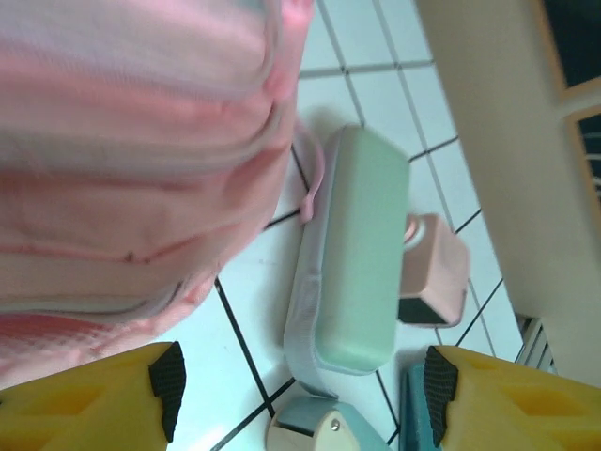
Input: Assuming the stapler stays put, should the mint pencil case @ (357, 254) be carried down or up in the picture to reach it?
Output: down
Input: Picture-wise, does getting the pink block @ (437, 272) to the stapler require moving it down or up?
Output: down
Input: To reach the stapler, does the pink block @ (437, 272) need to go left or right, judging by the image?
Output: left
